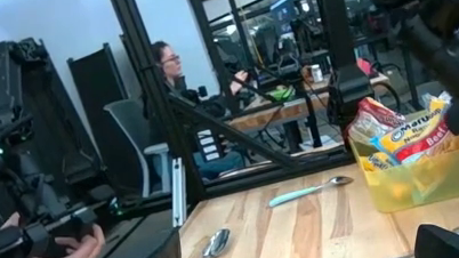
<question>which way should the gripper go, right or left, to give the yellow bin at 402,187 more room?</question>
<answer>Left.</answer>
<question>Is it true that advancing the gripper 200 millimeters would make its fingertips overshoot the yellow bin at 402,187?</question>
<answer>No.</answer>
